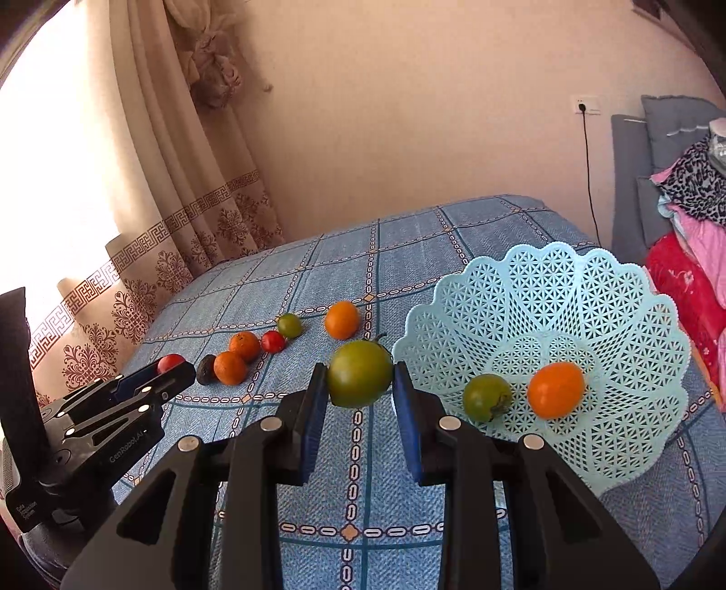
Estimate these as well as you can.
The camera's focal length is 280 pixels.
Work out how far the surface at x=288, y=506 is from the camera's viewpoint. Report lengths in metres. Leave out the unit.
0.163
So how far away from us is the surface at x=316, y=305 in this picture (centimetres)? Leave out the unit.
36.4
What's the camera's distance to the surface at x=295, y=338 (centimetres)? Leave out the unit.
32.7
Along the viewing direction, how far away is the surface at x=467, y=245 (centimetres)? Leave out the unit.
35.0
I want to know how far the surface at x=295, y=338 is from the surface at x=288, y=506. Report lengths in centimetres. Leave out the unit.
19.9
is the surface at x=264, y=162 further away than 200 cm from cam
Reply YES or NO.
NO
